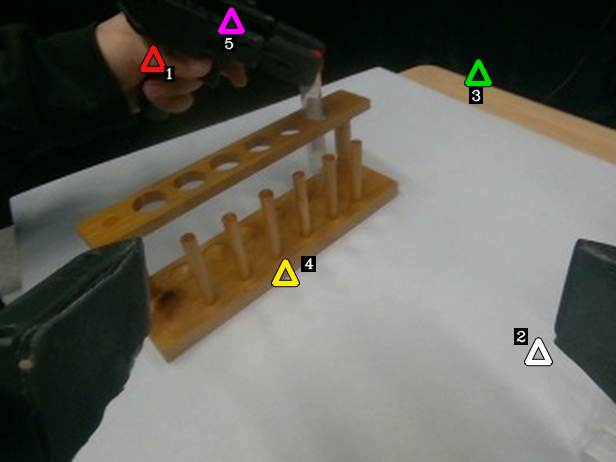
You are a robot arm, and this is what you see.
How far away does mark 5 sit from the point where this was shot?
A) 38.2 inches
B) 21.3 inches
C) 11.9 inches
C)
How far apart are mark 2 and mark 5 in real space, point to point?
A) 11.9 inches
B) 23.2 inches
A)
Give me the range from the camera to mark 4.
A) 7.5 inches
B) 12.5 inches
B)
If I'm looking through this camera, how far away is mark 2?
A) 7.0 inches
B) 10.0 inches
B)
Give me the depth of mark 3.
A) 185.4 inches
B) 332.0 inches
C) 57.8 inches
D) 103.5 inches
C)
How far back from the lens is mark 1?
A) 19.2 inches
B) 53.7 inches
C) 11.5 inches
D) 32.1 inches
C)
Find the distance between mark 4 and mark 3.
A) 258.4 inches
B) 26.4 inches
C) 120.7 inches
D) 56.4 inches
D)
